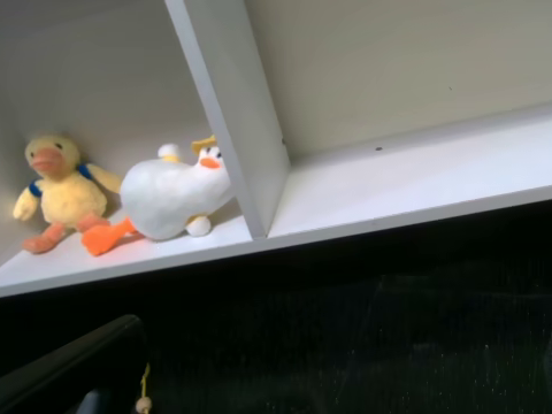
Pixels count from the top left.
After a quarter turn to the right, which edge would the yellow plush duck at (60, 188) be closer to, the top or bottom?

Top

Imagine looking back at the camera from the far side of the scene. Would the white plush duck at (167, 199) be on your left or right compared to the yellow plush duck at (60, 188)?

Left

